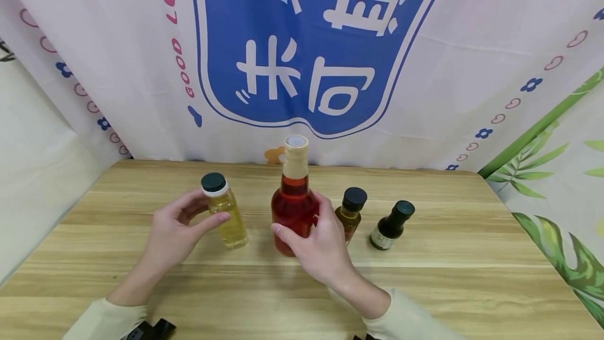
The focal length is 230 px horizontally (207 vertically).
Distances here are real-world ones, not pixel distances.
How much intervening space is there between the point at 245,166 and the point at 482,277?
1.935 ft

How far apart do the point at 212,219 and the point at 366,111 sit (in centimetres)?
39.1

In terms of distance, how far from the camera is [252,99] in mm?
459

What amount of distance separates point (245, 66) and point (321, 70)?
0.136m

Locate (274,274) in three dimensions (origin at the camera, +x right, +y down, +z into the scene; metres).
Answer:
(-0.064, 0.211, 0.415)

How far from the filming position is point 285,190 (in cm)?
30.8

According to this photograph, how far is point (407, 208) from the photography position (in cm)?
37.7

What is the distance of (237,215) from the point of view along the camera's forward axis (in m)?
0.369

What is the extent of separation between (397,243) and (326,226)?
244mm

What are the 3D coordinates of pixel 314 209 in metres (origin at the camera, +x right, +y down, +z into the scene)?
(0.008, 0.065, 0.346)

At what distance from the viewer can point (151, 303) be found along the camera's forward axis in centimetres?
36.4

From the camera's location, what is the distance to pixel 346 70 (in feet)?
1.325

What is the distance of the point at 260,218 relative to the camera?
1.630 ft

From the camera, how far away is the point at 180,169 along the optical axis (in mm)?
596

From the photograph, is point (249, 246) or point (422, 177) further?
point (422, 177)

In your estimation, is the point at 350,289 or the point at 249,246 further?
the point at 249,246

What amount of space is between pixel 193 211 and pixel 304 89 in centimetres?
33.0

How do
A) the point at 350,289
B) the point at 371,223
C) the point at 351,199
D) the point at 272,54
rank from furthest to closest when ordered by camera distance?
the point at 371,223 → the point at 272,54 → the point at 351,199 → the point at 350,289

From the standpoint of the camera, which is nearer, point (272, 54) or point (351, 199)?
point (351, 199)

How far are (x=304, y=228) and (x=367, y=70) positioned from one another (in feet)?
1.095

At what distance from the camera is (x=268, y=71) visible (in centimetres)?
41.6

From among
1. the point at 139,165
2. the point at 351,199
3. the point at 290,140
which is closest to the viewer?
the point at 290,140

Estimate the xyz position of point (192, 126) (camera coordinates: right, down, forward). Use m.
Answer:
(-0.269, -0.112, 0.524)
